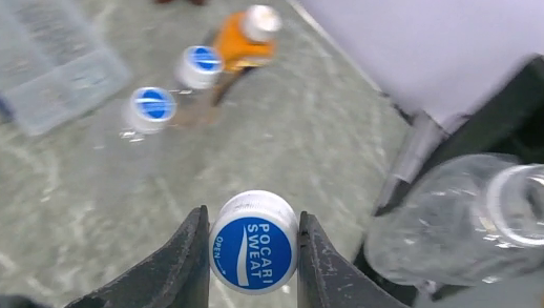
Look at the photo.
### what depth is point column 346, row 166 at
730 mm

### What's the camera depth reading for point column 249, row 81?
688 mm

### Distance from camera to point column 516, row 136: does it exceed 600 mm? Yes or no?
no

### depth check: point column 154, row 0 vs point column 278, row 242, which is farther
point column 154, row 0

### How far back from the lens is point column 190, row 158?
586 mm

### What is the distance between point column 249, row 81 and point column 154, row 0, measured point to point?
174 mm

### Give me the depth of point column 507, row 101.
238 mm

### Taking depth into account, what's the distance between point column 278, row 242 and point column 507, row 101?
174 mm

